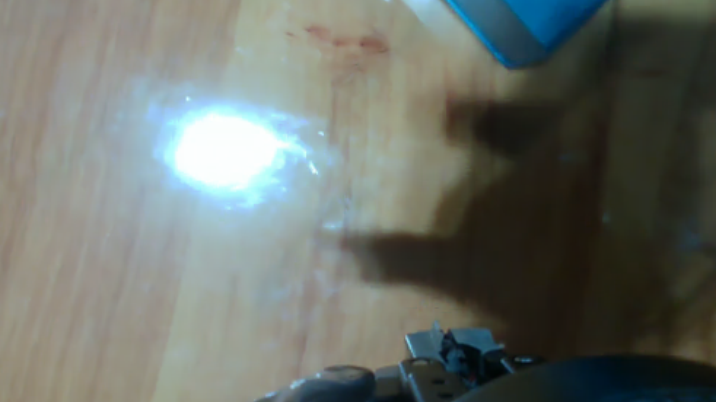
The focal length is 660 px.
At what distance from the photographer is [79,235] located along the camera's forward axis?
15.56 inches

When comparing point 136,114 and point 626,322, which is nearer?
point 136,114

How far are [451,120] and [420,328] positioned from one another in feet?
0.426

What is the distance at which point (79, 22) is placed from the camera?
1.258 feet

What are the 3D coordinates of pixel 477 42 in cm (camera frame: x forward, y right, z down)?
(39.7, 7.1, -9.4)

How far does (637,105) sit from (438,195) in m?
0.131

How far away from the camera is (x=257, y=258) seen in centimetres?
40.3

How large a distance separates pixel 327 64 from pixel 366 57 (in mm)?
24

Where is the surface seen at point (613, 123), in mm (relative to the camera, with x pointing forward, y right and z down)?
(405, 154, -47)

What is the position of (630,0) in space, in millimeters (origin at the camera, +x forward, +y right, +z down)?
(399, 161, -119)

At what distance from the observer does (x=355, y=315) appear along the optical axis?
0.409 meters

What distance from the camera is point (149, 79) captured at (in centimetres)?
38.9

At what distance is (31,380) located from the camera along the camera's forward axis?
40.1 cm

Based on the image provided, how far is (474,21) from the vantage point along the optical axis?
1.251ft

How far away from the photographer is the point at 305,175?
0.399 metres

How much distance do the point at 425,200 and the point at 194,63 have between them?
16.1cm

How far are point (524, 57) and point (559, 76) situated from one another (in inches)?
2.10

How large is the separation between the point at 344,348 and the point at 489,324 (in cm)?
9.1

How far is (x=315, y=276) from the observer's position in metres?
0.406
